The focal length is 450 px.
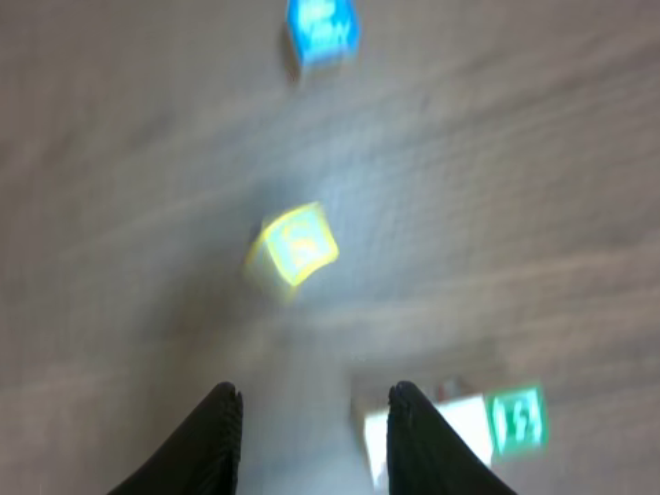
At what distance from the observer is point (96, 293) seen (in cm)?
22.5

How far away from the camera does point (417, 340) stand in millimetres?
247

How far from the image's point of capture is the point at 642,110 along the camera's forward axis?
268mm

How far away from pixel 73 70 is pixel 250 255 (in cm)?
13.4

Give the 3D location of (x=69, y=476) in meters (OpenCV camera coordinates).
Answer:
(-0.134, 0.118, 0.221)

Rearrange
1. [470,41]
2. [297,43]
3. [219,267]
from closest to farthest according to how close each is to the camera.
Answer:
[297,43], [219,267], [470,41]

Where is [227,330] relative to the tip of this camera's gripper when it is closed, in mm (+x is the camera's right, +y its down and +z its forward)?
(-48, 10, 138)

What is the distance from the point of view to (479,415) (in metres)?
0.219

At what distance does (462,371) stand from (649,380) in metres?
0.113

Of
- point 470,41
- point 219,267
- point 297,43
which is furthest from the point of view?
point 470,41

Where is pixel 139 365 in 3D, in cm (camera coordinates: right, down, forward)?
(-9.9, 6.1, 22.7)

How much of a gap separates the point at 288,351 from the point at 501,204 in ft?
0.471

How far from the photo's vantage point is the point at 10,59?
0.727 ft

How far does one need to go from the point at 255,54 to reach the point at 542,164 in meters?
0.172

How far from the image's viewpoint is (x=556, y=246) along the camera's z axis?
259 mm

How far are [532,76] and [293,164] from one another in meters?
0.147

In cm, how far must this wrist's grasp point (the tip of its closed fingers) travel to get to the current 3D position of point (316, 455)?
16.3

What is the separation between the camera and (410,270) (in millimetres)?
247

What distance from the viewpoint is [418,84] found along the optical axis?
9.85 inches

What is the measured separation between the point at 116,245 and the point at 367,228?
13.3 centimetres

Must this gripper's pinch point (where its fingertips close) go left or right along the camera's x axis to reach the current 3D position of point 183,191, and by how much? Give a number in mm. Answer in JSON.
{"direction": "left", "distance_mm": 72}

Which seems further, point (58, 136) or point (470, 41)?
point (470, 41)

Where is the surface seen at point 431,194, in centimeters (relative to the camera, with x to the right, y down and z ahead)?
(5.5, -2.9, 25.0)

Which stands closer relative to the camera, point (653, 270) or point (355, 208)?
point (355, 208)

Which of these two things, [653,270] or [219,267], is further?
[653,270]

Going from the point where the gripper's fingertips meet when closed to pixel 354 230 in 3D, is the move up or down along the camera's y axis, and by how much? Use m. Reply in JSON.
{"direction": "up", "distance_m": 0.043}

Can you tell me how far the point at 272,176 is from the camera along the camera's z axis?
0.238 m
